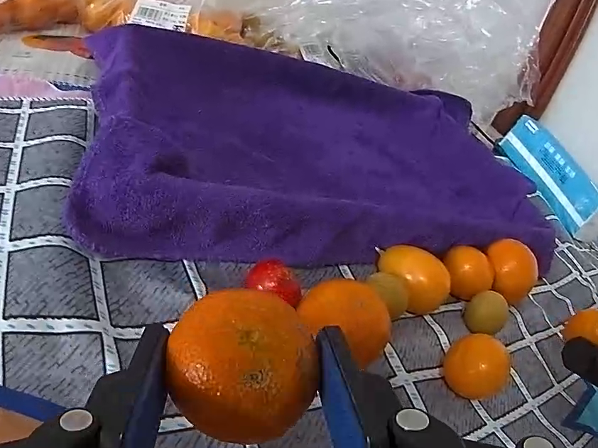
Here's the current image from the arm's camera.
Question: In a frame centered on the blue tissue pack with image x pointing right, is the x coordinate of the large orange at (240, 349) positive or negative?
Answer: Negative.

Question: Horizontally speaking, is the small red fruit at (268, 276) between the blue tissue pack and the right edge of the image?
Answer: No.

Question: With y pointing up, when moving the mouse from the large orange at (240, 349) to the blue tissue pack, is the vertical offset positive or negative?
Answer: Positive.

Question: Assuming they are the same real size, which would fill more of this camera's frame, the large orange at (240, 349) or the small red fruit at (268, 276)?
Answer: The large orange.

